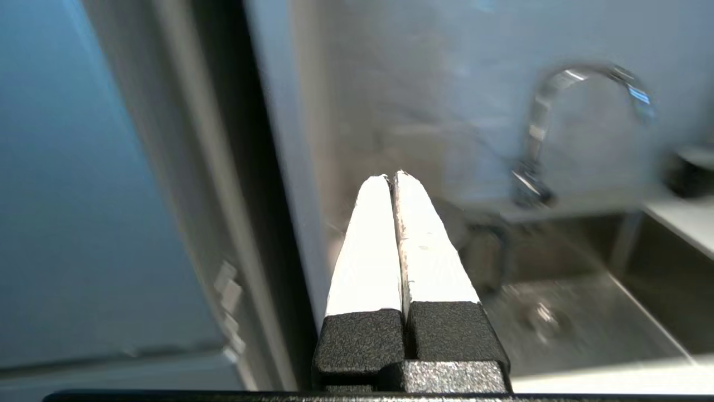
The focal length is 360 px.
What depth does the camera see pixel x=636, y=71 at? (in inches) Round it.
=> Approximately 31 inches
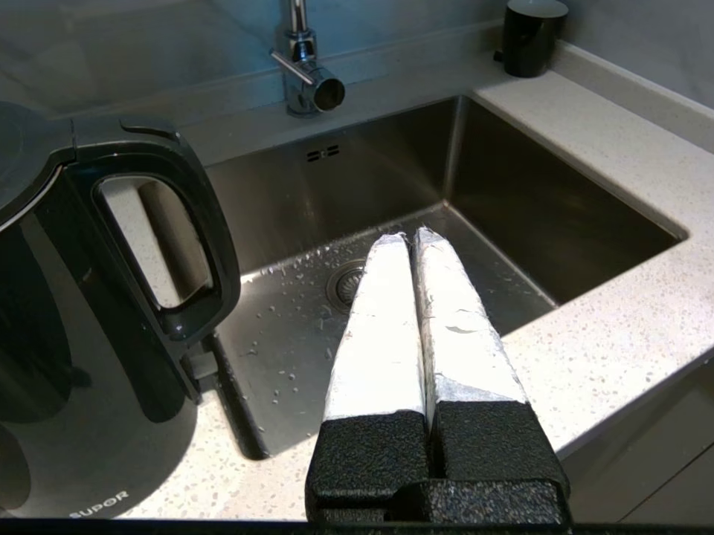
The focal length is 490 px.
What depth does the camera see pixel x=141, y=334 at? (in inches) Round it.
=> Approximately 11 inches
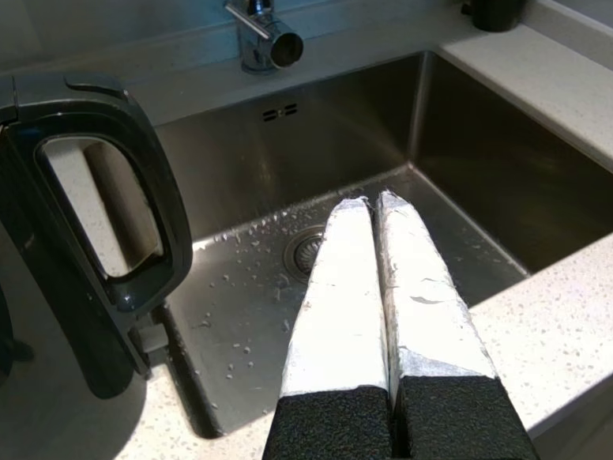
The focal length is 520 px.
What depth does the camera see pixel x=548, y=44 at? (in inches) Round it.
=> Approximately 29 inches
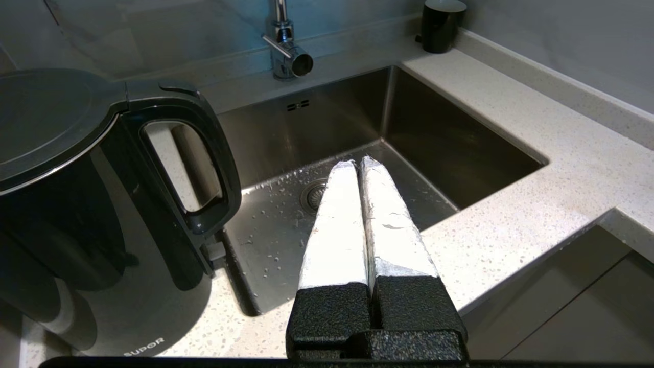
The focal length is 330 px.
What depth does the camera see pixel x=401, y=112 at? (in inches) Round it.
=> Approximately 31 inches
